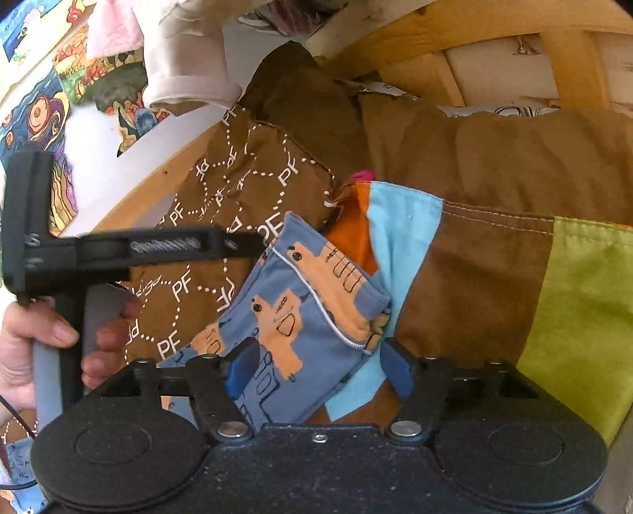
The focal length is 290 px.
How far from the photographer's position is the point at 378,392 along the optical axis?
143 mm

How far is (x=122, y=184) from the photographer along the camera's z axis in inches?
20.62

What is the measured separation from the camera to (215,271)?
1.022 ft

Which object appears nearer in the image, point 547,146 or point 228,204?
point 547,146

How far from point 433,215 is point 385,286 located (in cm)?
4.9

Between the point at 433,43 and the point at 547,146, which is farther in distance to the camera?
the point at 433,43

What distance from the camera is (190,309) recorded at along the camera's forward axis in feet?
1.006

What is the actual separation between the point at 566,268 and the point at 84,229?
30.76 inches

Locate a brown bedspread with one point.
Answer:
[221, 186]

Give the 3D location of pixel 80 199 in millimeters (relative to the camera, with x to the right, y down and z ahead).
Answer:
(-548, -165, 494)

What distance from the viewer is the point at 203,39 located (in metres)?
0.242

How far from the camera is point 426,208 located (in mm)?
142

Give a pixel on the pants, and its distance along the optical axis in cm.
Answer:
(300, 312), 20.1 cm

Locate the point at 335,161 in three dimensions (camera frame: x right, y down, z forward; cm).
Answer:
(1.3, -9.9, 25.3)

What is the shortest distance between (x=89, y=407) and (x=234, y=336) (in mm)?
205

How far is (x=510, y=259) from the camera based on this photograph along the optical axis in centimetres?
9.5

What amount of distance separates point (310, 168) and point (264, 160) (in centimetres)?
8.4

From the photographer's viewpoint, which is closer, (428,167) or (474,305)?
(474,305)

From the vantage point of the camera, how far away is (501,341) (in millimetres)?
96
